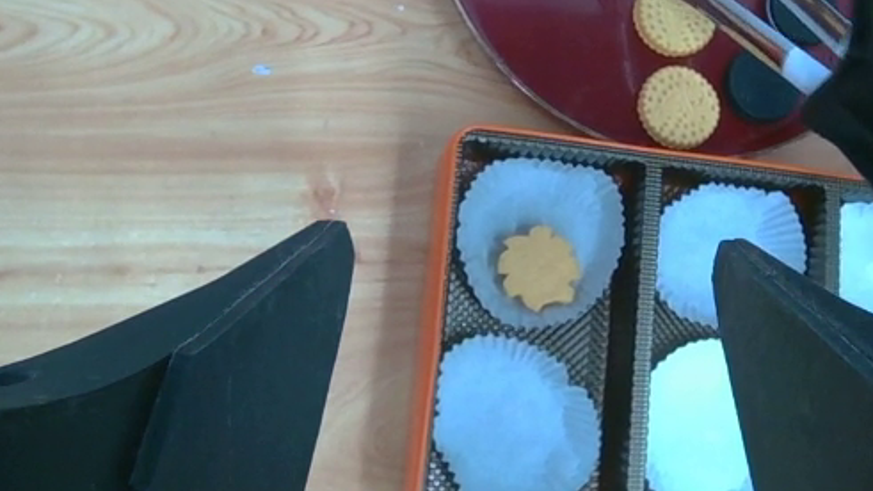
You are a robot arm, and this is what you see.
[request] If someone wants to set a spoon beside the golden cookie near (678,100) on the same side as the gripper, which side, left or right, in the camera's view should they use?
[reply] left
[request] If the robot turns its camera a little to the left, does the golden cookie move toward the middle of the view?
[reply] no
